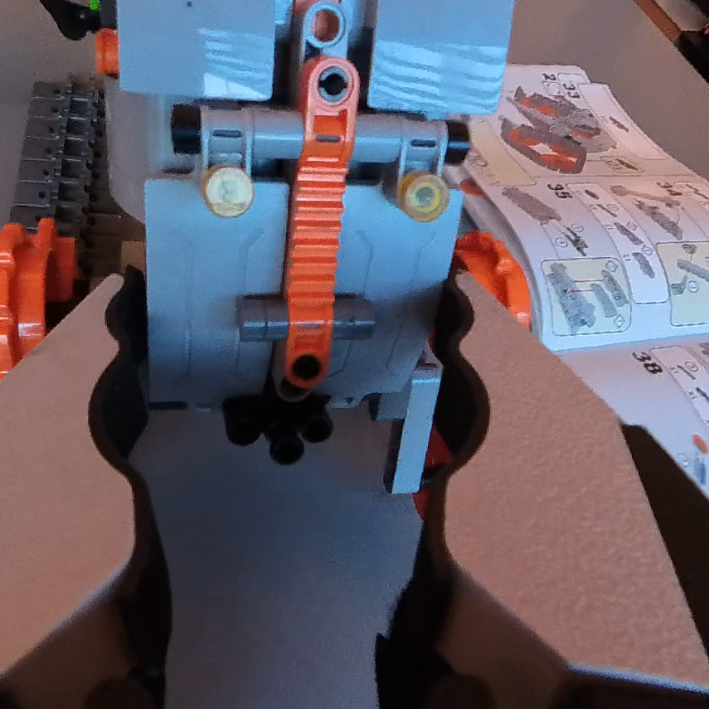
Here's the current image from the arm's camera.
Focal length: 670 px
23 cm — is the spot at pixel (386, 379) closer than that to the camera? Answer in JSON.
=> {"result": true}
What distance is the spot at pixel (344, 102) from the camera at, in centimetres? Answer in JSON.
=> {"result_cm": 10.6}
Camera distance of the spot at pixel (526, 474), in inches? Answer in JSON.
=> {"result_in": 3.4}
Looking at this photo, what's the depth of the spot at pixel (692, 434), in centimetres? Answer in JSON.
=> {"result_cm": 25.9}
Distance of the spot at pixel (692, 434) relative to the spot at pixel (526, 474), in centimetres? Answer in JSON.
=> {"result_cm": 20.1}
